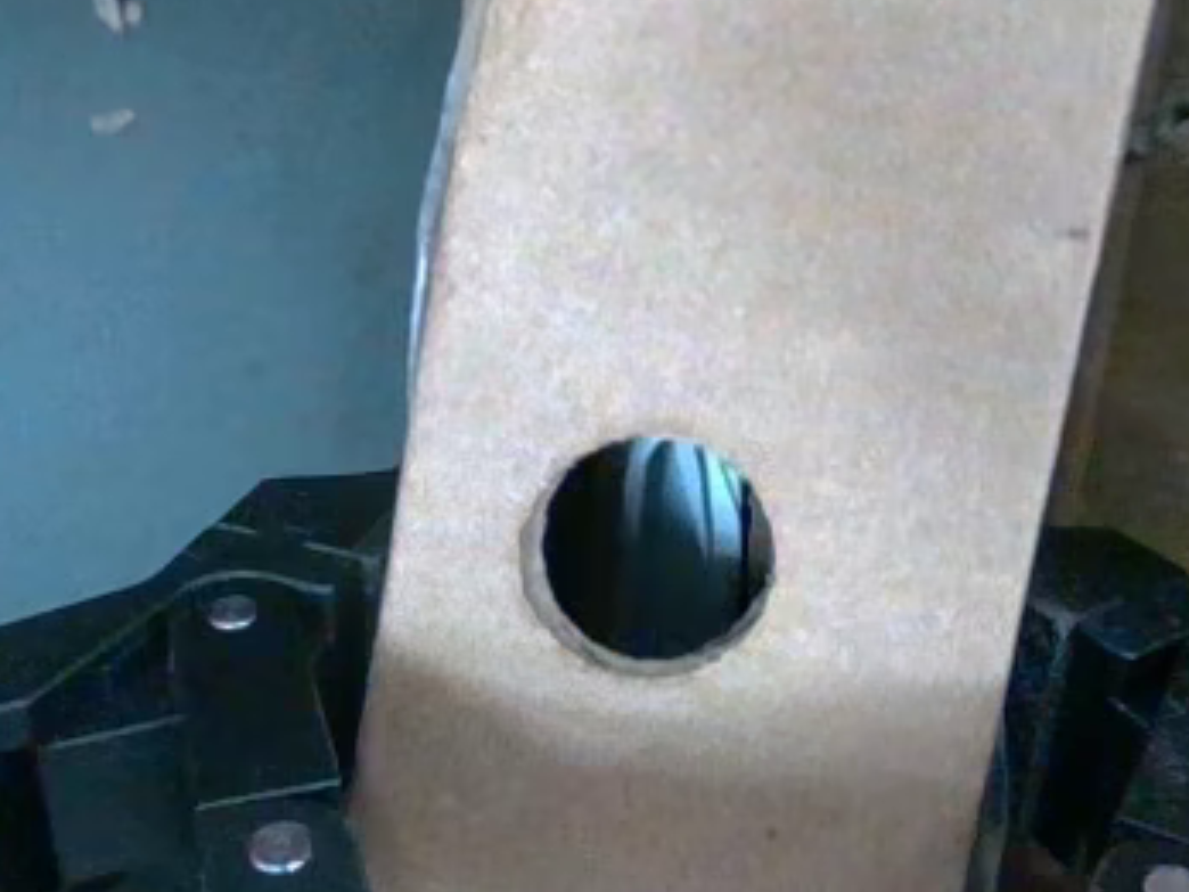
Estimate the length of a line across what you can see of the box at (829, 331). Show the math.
Real size ~ 5.0 cm
Endpoints: (433, 253), (1073, 380)
Apparent size = sqrt((1073 - 433)**2 + (380 - 253)**2) = 652 px
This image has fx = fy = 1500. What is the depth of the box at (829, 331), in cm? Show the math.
Depth = focal length * real size / apparent size = 1500 * 5.0 / 652 = 11.5 cm
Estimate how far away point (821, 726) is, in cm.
11.7
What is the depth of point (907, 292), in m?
0.11
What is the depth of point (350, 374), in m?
0.31
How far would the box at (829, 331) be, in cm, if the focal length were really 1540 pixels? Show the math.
Depth = focal length * real size / apparent size = 1540 * 5.0 / 652 = 11.8 cm
